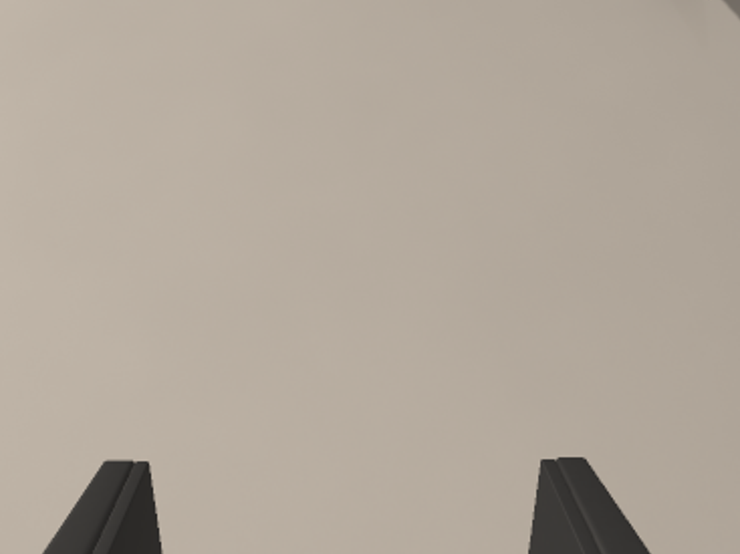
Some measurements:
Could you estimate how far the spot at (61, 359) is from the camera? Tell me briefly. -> The camera is 15.1 cm from the spot at (61, 359).
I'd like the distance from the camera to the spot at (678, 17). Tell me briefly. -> 20.1 cm.
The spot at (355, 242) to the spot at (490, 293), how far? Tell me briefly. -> The distance is about 3.3 cm.
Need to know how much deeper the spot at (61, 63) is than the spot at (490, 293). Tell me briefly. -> The gap is 4.3 cm.
